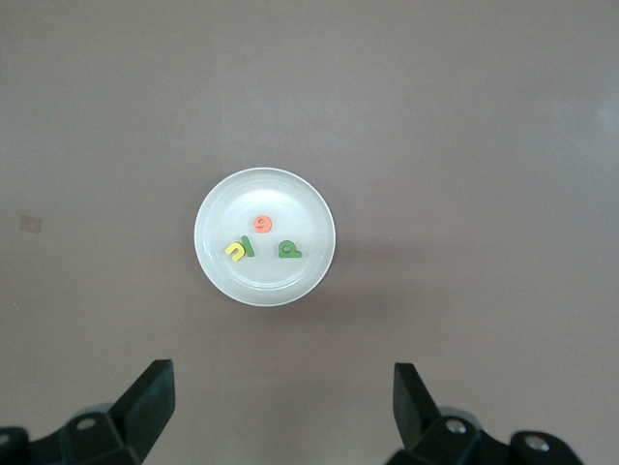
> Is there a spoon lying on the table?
No, there is no spoon on the table.
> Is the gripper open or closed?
The gripper is open, with its two black fingers spread well apart.
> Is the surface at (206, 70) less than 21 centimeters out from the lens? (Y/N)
N.
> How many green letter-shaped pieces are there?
Two green pieces.
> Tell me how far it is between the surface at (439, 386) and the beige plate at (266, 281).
Approx. 32.1 centimeters.
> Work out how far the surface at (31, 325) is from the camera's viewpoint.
Approx. 56.4 centimeters.
